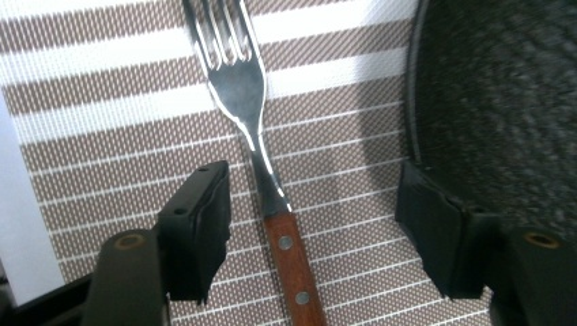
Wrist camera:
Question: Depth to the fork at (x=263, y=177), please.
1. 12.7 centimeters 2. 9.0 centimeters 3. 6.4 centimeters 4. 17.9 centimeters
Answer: 1

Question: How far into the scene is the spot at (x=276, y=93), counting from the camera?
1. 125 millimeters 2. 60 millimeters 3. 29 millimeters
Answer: 1

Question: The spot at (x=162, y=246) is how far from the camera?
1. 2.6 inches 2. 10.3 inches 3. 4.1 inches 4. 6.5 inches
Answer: 1

